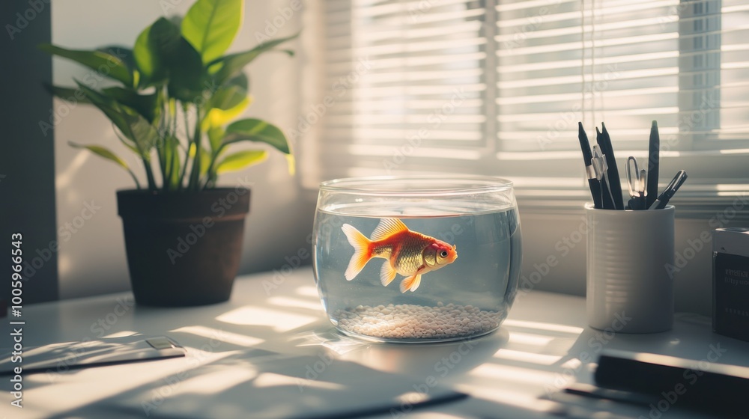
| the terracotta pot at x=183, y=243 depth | 1.078 m |
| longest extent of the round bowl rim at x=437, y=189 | 0.184 m |
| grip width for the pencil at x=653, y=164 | 0.010 m |
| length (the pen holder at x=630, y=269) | 0.108 m |
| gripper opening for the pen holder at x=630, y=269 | 0.076 m |
